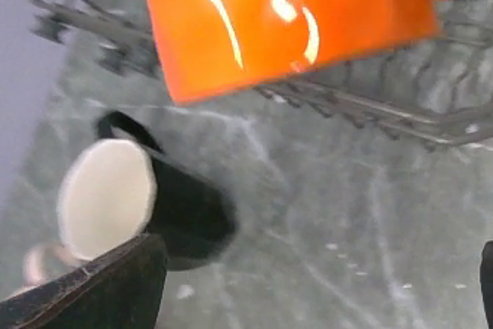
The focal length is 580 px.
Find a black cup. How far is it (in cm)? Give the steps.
Position in the image: (192, 219)
Endpoints: (121, 113), (214, 257)
Size in pixels = √((214 − 121)² + (257 − 113)²) = 171 px
Physical size ≈ 12.9 cm
Distance from the camera = focal length × physical size / size in pixels = 580 × 12.9 / 171 = 43.8 cm
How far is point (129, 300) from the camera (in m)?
0.12
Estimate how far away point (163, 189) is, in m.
0.37
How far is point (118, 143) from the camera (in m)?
0.39
